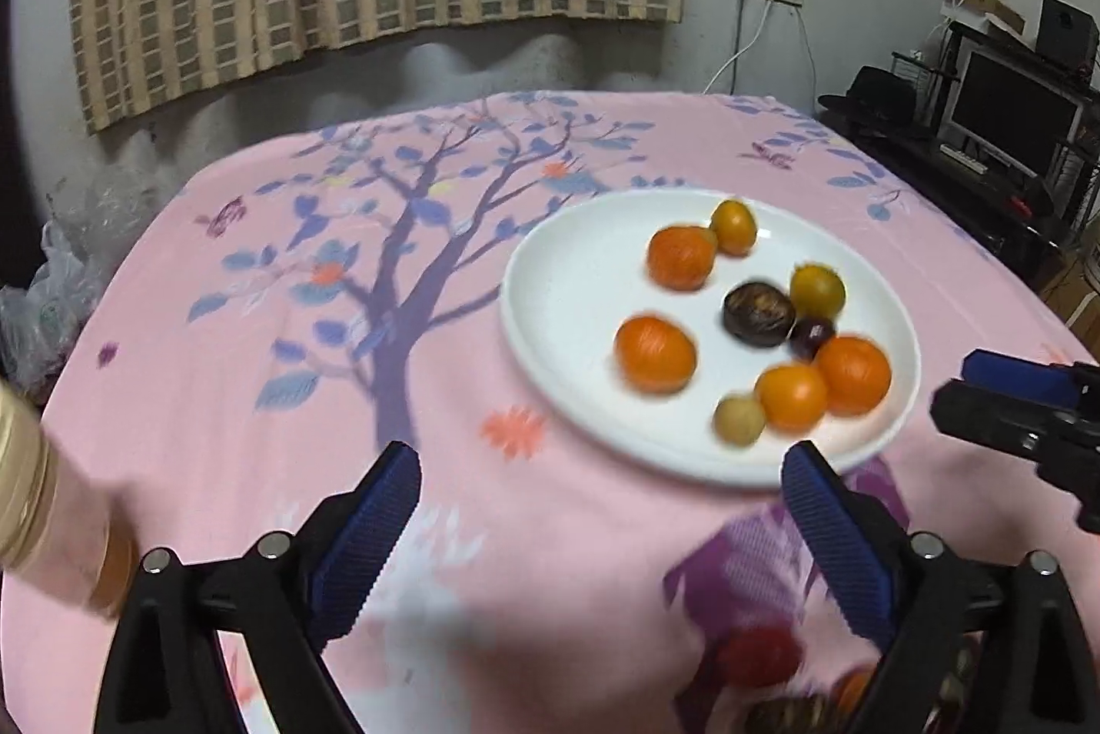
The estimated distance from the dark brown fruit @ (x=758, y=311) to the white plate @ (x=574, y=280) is 4.7 in.
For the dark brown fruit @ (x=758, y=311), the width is 1.7 in.
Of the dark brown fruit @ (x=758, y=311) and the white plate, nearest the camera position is the dark brown fruit.
